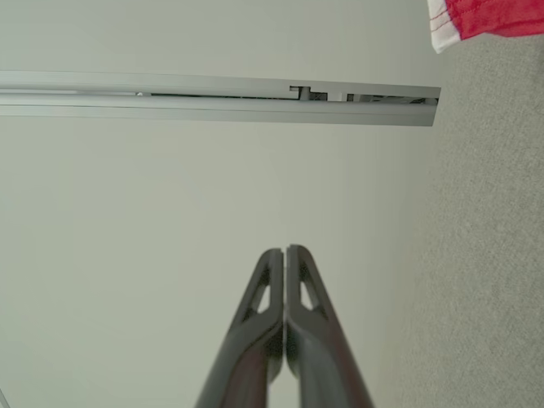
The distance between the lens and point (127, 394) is 95.3cm.
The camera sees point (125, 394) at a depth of 95.3cm.
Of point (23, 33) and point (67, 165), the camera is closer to point (23, 33).
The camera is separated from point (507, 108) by 24.0cm.
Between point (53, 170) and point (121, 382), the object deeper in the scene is point (121, 382).
